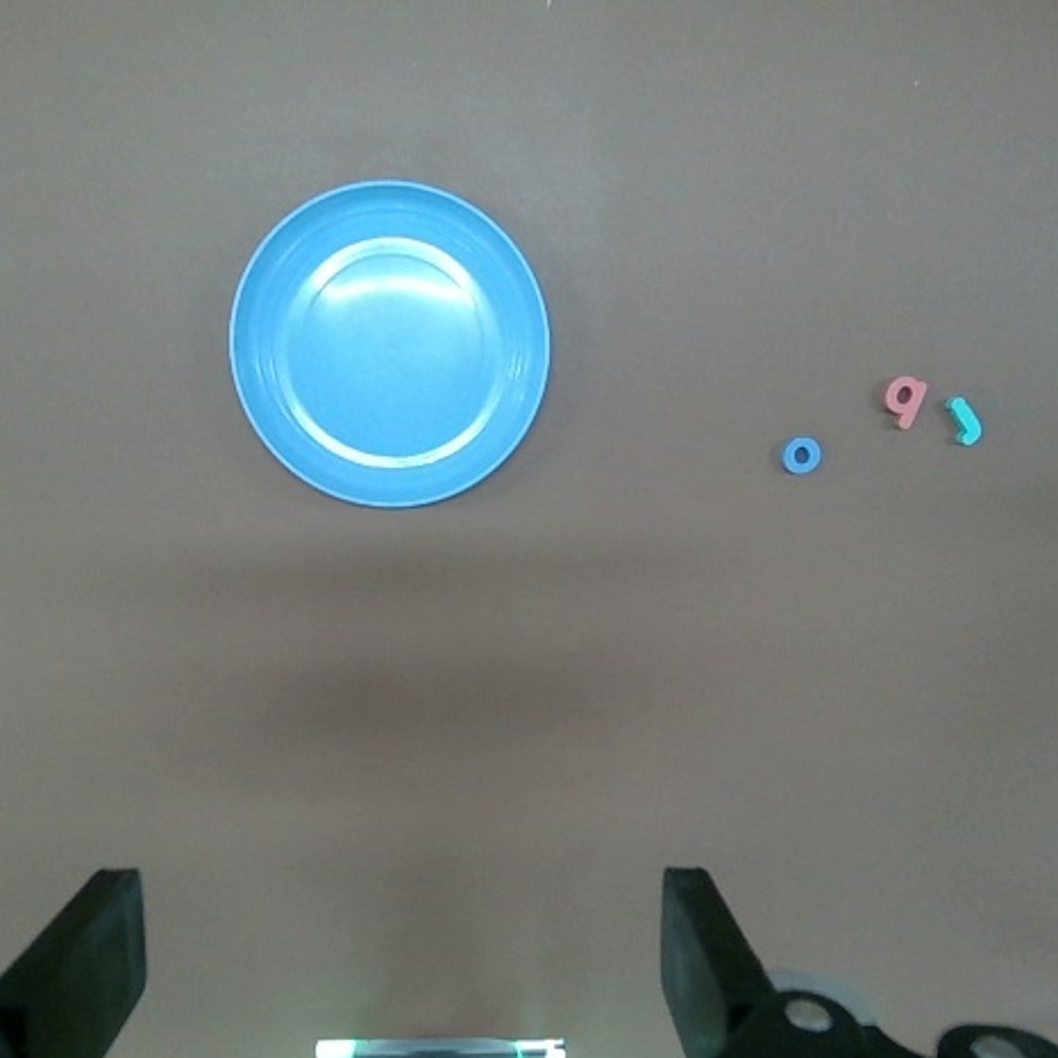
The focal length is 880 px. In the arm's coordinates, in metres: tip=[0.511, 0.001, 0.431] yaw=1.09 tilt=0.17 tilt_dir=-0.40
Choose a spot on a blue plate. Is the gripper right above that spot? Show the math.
Blue plate: at (389, 341)
Where the gripper would land: (435, 486)
Error right in the image ~ -0.028 m
Error up in the image ~ 0.092 m
Image right, in the arm's axes = (cos(yaw), sin(yaw)) = (cos(1.09), sin(1.09)) = (0.462, 0.887)
Image up, in the arm's axes = (-sin(yaw), cos(yaw)) = (-0.887, 0.462)
Move = error right * image right + error up * image up = -0.028 * (0.462, 0.887) + 0.092 * (-0.887, 0.462) = (-0.095, 0.018) m
Target = tip + move = (0.511, 0.001) + (-0.095, 0.018) = (0.416, 0.019) m
Length of the move = sqrt((-0.095)**2 + 0.018**2) = 0.097 m
Lined up (within 0.02 m)? 0.097 >= 0.02, so no
